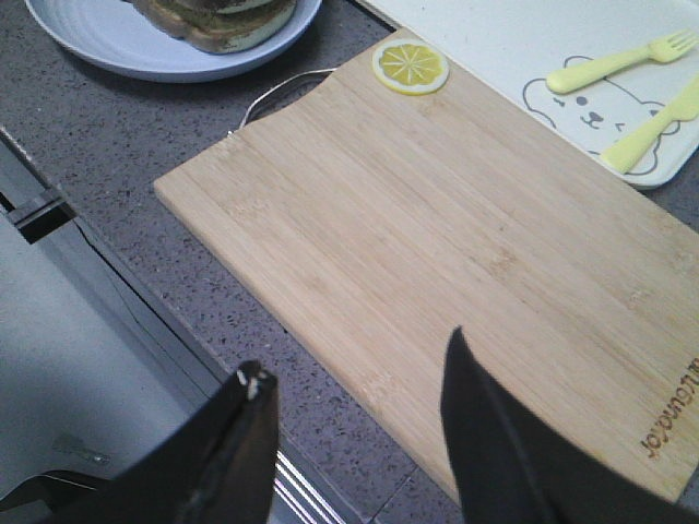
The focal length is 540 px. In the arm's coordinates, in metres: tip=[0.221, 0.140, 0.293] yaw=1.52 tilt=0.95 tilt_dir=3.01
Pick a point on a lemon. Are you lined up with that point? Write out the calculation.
Lemon: at (409, 66)
Going straight down, the gripper lands at: (322, 511)
Offset right in the image ≈ 0.060 m
Offset up in the image ≈ 0.302 m
Image right, in the arm's axes = (cos(yaw), sin(yaw)) = (cos(1.52), sin(1.52)) = (0.051, 0.999)
Image up, in the arm's axes = (-sin(yaw), cos(yaw)) = (-0.999, 0.051)
Move = offset right × image right + offset up × image up = 0.060 × (0.051, 0.999) + 0.302 × (-0.999, 0.051) = (-0.299, 0.075) m
Target = tip + move = (0.221, 0.140) + (-0.299, 0.075) = (-0.078, 0.215) m
Distance to move = √((-0.299)² + 0.075²) = 0.308 m
Lined up (within 0.02 m)? 0.308 ≥ 0.02, so no
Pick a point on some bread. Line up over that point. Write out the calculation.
Bread: at (210, 32)
Going straight down, the gripper lands at: (322, 511)
Offset right in the image ≈ -0.090 m
Offset up in the image ≈ 0.323 m
Image right, in the arm's axes = (cos(yaw), sin(yaw)) = (cos(1.52), sin(1.52)) = (0.051, 0.999)
Image up, in the arm's axes = (-sin(yaw), cos(yaw)) = (-0.999, 0.051)
Move = offset right × image right + offset up × image up = -0.090 × (0.051, 0.999) + 0.323 × (-0.999, 0.051) = (-0.327, -0.073) m
Target = tip + move = (0.221, 0.140) + (-0.327, -0.073) = (-0.106, 0.067) m
Distance to move = √((-0.327)² + (-0.073)²) = 0.335 m
Lined up already (within 0.02 m)? 0.335 ≥ 0.02, so no
